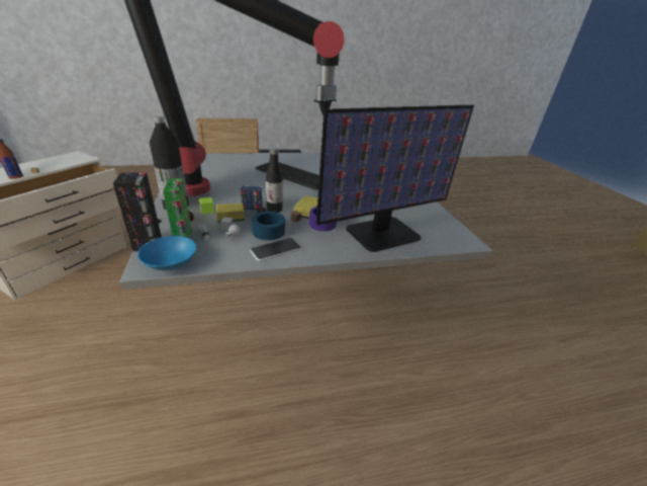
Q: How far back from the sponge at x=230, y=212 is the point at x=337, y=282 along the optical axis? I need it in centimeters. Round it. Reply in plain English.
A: The depth gap between the sponge at x=230, y=212 and the farther point at x=337, y=282 is 109 centimetres.
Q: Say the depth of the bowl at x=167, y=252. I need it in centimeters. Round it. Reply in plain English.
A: The depth of the bowl at x=167, y=252 is 94 centimetres.
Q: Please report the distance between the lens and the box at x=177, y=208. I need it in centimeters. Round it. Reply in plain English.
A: By my estimate, the box at x=177, y=208 is 92 centimetres from the camera.
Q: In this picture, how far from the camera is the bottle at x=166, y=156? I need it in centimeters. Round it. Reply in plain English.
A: The distance between the lens and the bottle at x=166, y=156 is 106 centimetres.
